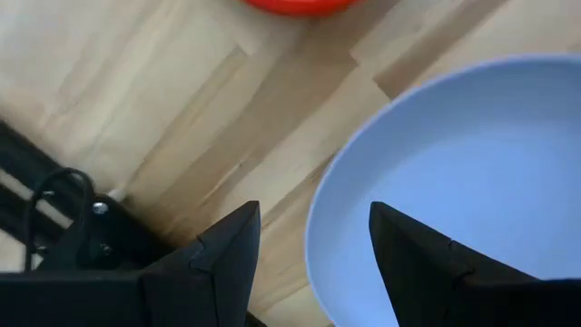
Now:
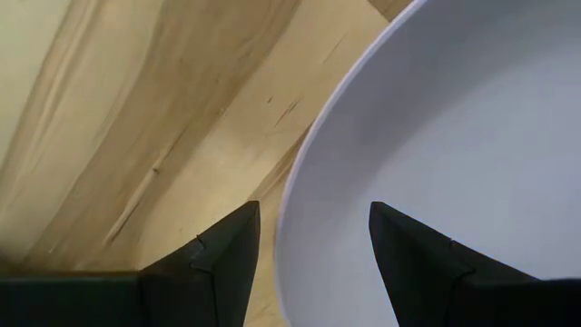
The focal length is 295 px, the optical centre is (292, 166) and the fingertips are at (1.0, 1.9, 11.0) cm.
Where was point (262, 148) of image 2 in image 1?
[304, 162]
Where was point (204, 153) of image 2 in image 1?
[270, 159]
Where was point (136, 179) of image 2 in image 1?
[226, 169]
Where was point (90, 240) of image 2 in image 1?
[189, 203]
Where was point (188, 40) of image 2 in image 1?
[274, 96]
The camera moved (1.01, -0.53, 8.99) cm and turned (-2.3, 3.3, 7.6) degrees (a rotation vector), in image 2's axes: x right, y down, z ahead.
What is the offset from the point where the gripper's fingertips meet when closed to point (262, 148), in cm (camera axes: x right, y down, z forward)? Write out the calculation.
Same point in image 1: (304, 162)
Lens distortion: small
Corrected for the turn = (304, 162) rotated by (2.3, -3.3, -7.6) degrees = (286, 150)
Disparity in x = 286 - 262 = 24 px
Pixels from centre = 286 - 292 = -6 px
Depth = (focal length * move right - pixels from centre * move ahead) / disparity = (295 * 1.01 - (-6) * 8.99) / 24 = (297.95 - (-53.94)) / 24 = 351.89 / 24 = 14.7 cm
Right of the camera = (x - centre x) * depth / focal length = (262 - 292) * 14.7 / 295 = -1.5 cm
Down from the camera = (y - centre y) * depth / focal length = (148 - 166) * 14.7 / 295 = -0.9 cm
From the fingertips = (right, down, depth) - fingertips = (-1.5, -0.9, 14.7) - (1.0, 1.9, 11.0) = (-2.5, -2.8, 3.7) cm
Between the fingers? no
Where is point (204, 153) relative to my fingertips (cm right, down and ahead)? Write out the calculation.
Same point in image 1: (270, 159)
Lens distortion: small
Corrected for the turn = (270, 159) rotated by (2.3, -3.3, -7.6) degrees = (251, 151)
Disparity in x = 251 - 204 = 47 px
Pixels from centre = 251 - 292 = -41 px
Depth = (focal length * move right - pixels from centre * move ahead) / disparity = (295 * 1.01 - (-41) * 8.99) / 47 = (297.95 - (-368.59)) / 47 = 666.54 / 47 = 14.2 cm
Right of the camera = (x - centre x) * depth / focal length = (204 - 292) * 14.2 / 295 = -4.2 cm
Down from the camera = (y - centre y) * depth / focal length = (153 - 166) * 14.2 / 295 = -0.6 cm
From the fingertips = (right, down, depth) - fingertips = (-4.2, -0.6, 14.2) - (1.0, 1.9, 11.0) = (-5.2, -2.5, 3.2) cm
Between the fingers? no
